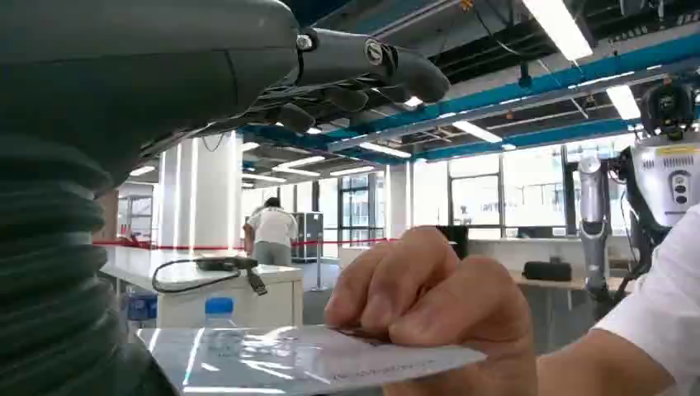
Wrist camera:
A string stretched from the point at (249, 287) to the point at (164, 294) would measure 9.9 centimeters.
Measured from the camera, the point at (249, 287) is 46.1 centimeters away.
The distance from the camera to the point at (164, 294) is 40.9 centimeters.
